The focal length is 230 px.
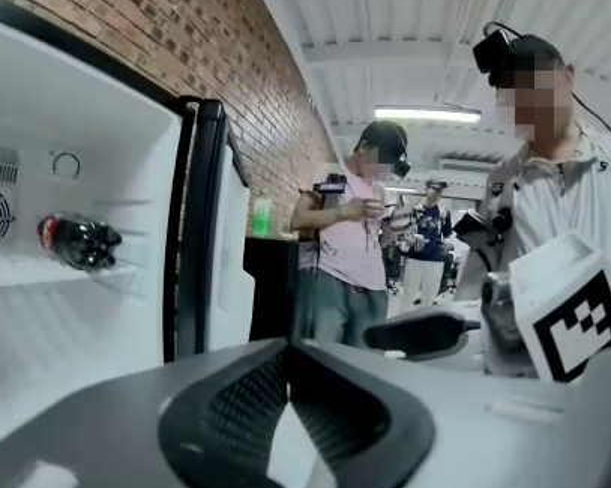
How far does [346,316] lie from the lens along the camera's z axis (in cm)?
98.6

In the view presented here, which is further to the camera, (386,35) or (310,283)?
(386,35)

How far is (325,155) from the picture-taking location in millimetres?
2748

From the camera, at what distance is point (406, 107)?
6.862 ft

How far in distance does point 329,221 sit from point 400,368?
2.927 feet

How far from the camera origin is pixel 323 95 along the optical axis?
8.323 feet

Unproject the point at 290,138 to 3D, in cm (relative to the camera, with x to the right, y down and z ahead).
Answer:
(-10.3, -78.5, 158.2)

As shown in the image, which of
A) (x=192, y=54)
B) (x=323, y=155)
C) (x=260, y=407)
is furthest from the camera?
(x=323, y=155)

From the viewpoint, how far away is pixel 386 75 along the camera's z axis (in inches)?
80.83

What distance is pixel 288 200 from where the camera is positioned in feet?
5.660

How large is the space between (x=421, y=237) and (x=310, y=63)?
6.821 ft

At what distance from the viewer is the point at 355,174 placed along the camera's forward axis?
102.0cm

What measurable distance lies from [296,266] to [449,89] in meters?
2.853

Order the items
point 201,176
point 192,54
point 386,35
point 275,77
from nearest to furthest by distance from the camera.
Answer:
point 201,176, point 192,54, point 275,77, point 386,35

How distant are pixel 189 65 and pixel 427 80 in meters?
2.518

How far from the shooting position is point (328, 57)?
5.724 feet

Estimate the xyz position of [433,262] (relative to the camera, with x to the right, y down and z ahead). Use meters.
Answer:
(1.360, 0.201, 2.283)

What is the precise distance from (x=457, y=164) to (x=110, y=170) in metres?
4.870

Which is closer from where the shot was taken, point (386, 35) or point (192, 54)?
point (192, 54)

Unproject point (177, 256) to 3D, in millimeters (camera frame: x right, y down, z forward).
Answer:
(-150, 16, 243)

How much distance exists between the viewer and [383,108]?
215.9 centimetres

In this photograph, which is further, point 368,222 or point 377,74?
point 377,74

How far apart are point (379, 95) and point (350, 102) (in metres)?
0.397
